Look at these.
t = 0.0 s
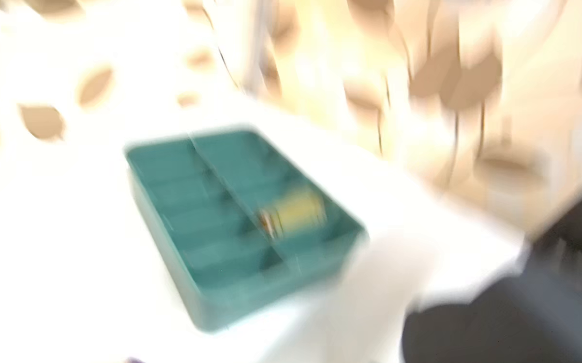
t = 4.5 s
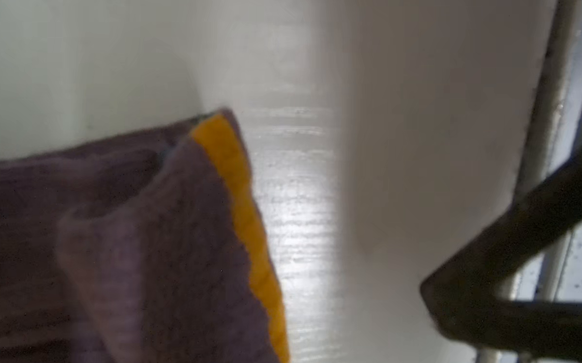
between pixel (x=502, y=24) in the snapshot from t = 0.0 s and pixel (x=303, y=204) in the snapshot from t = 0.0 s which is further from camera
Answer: pixel (x=502, y=24) in the snapshot from t = 0.0 s
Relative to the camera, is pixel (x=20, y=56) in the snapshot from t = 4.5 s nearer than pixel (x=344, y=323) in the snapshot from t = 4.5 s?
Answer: yes
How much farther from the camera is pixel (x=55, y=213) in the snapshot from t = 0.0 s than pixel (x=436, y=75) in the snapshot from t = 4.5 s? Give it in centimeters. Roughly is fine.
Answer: 32
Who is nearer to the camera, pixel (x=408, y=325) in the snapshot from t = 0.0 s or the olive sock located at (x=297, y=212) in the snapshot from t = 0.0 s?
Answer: pixel (x=408, y=325) in the snapshot from t = 0.0 s
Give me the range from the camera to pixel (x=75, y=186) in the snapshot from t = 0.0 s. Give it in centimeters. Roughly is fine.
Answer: 48
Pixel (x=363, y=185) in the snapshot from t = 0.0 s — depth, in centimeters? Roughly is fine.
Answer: 65
